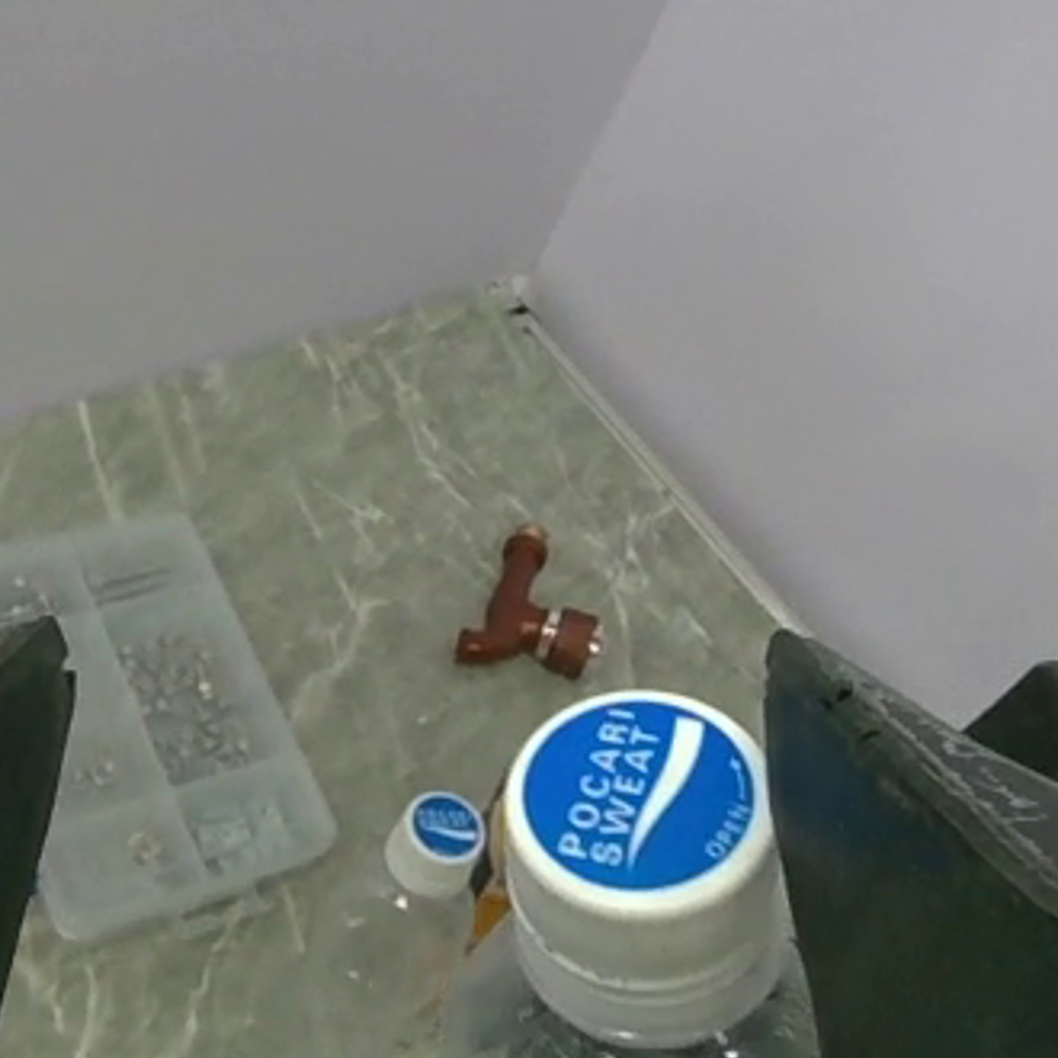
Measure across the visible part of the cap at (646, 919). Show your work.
Real span ≈ 3.9 cm
Edges: (629, 692), (656, 1044)
Span in pixels = √((656 - 629)² + (1044 - 692)²) = 353 px
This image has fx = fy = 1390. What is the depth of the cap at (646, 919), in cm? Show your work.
Depth = focal length · real span / span in pixels = 1390 · 3.9 / 353 = 15.4 cm
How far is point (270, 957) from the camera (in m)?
0.650
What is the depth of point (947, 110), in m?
0.771
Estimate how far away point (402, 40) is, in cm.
76.0
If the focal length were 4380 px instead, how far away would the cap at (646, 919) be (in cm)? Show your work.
Depth = focal length · real span / span in pixels = 4380 · 3.9 / 353 = 48.4 cm
